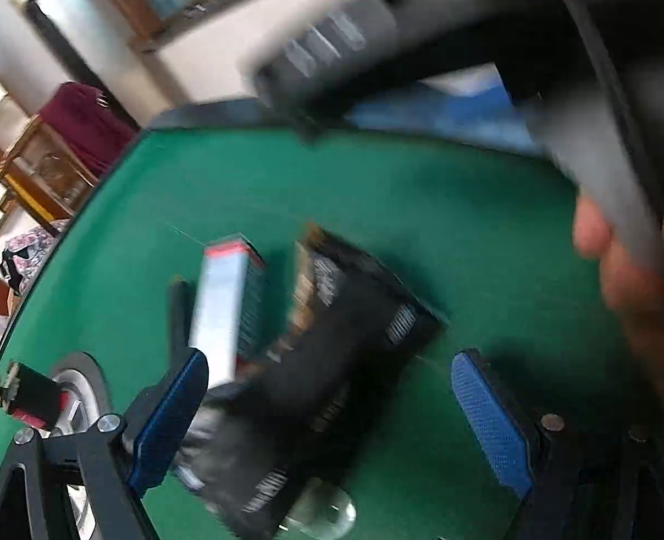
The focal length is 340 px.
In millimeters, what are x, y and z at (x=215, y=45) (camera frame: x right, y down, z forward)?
(-514, -977, 1181)

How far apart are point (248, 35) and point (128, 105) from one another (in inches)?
32.24

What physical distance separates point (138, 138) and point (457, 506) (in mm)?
670

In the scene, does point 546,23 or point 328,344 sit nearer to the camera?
point 546,23

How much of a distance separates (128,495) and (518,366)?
139mm

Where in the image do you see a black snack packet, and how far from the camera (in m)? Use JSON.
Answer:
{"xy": [332, 360], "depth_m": 0.116}

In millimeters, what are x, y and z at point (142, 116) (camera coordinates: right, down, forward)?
(-1017, -814, 1470)

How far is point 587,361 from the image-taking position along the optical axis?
10.8 centimetres

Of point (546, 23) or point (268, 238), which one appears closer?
point (546, 23)

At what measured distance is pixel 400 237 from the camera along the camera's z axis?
0.18 metres

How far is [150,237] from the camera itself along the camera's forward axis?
299 mm

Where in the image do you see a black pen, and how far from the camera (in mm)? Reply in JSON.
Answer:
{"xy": [178, 317], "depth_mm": 198}

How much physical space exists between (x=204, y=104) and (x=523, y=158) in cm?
45.3

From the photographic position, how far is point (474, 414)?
9.0 cm

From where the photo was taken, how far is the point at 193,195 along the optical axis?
304 mm

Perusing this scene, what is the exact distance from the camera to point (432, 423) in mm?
125

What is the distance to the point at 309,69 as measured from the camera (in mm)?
76

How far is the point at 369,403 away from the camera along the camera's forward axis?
0.14m

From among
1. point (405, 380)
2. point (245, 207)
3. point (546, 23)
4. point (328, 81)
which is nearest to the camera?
point (546, 23)
